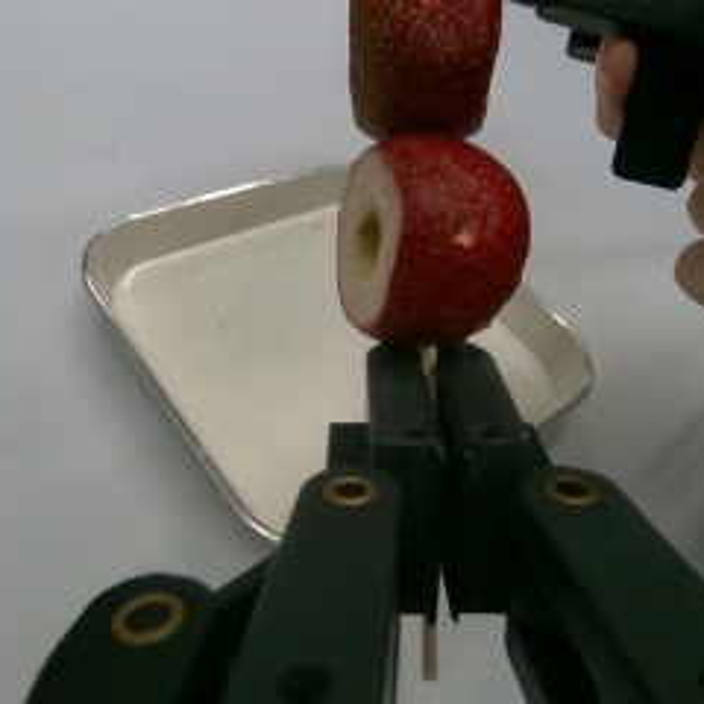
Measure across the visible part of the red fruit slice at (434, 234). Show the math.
True size ≈ 3.0 cm
Endpoints: (434, 136), (434, 341)
Size in the image = 341 − 136 = 205 px
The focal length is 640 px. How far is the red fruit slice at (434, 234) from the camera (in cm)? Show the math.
Distance from the camera = focal length × true size ÷ size in the image = 640 × 3.0 ÷ 205 = 9.4 cm
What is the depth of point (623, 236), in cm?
34.1
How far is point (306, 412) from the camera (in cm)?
21.7
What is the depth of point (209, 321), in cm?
23.4
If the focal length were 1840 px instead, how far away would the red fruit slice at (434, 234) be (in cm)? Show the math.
Distance from the camera = focal length × true size ÷ size in the image = 1840 × 3.0 ÷ 205 = 26.9 cm
